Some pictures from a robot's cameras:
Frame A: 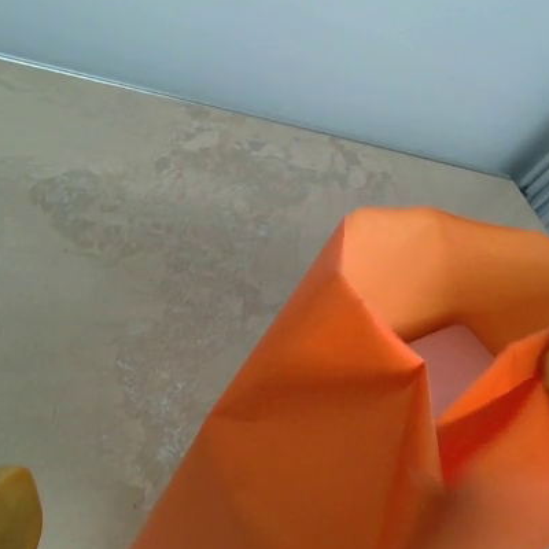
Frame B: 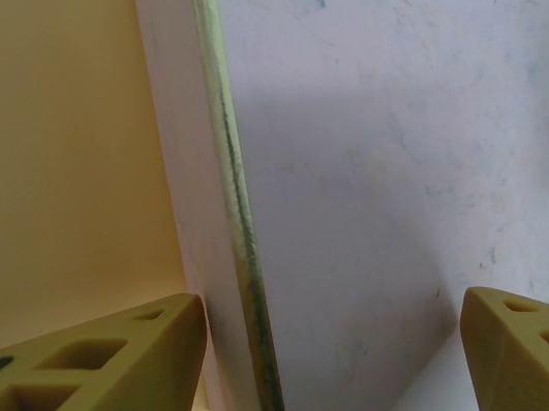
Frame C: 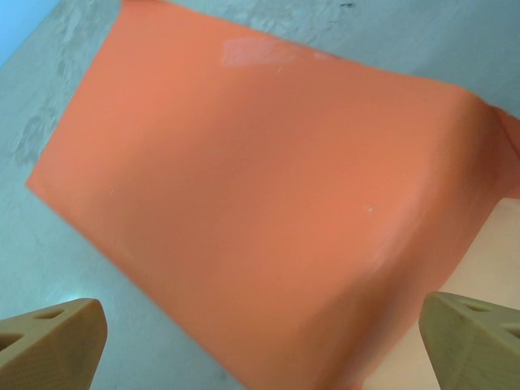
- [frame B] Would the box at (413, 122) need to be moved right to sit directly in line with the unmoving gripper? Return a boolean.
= false
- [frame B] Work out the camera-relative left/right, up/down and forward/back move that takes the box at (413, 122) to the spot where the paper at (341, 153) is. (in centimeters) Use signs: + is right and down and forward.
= -1.7, 0.7, -1.1
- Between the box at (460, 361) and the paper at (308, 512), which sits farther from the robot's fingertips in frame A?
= box
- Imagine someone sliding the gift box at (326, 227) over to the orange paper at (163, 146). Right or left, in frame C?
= left
